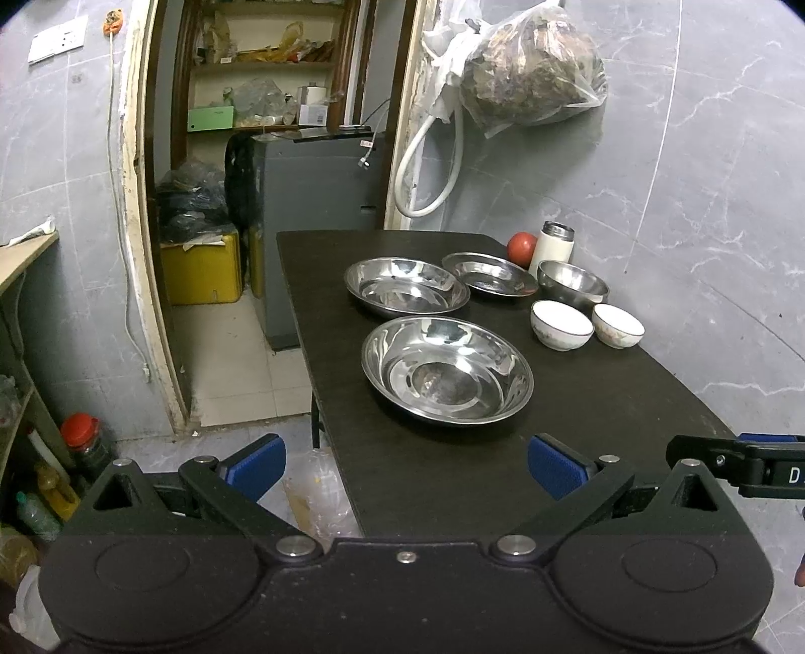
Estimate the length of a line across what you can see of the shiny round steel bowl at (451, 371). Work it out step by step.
Actual span ≈ 16.7 cm
Edges: (362, 358), (533, 383)
Span in pixels = √((533 − 362)² + (383 − 358)²) = 173 px
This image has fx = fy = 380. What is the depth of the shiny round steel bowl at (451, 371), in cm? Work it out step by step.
Distance from the camera = focal length × actual span / span in pixels = 380 × 16.7 / 173 = 36.7 cm
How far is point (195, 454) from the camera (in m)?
1.09
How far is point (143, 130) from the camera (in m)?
0.65
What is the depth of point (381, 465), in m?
0.28
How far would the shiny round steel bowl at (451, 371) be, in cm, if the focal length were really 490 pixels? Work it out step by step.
Distance from the camera = focal length × actual span / span in pixels = 490 × 16.7 / 173 = 47.3 cm
